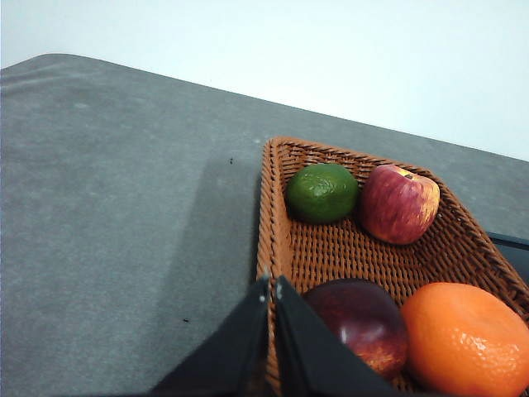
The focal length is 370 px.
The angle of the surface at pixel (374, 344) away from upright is 51°.
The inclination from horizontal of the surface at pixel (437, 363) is 77°.
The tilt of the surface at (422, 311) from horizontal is 50°.
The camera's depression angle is 31°.
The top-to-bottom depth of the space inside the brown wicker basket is 2.1 in.
